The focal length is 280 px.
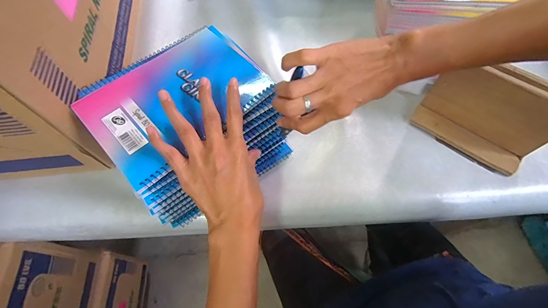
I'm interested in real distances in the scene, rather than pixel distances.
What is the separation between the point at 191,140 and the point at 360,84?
7.03 inches

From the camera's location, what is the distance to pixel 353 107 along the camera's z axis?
277 millimetres

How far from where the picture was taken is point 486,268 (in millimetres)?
1146

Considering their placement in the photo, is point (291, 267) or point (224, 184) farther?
point (291, 267)

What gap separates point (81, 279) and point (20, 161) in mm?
433

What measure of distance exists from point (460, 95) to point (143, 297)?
111.4 cm

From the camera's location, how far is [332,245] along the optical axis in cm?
113.8

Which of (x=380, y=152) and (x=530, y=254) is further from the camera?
(x=530, y=254)

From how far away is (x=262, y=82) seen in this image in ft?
1.111

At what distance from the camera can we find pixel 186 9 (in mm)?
576

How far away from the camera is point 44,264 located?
1.783ft

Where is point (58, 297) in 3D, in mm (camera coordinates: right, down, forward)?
(-447, 297, 573)

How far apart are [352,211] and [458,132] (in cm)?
20.7

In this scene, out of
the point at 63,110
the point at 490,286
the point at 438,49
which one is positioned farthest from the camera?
the point at 490,286

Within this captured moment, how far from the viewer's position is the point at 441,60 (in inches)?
10.13

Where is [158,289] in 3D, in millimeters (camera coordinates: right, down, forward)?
(-461, 542, 1106)

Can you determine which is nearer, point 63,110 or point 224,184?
point 224,184

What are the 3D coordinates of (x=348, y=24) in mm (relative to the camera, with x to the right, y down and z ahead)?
(153, -264, 565)

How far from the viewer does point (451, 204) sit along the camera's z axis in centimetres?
39.7

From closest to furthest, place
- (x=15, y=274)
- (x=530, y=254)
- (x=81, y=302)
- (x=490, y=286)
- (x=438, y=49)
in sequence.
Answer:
(x=438, y=49)
(x=490, y=286)
(x=15, y=274)
(x=81, y=302)
(x=530, y=254)

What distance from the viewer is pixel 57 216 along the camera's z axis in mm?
372

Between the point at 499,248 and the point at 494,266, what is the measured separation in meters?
0.075

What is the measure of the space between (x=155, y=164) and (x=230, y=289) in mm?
148
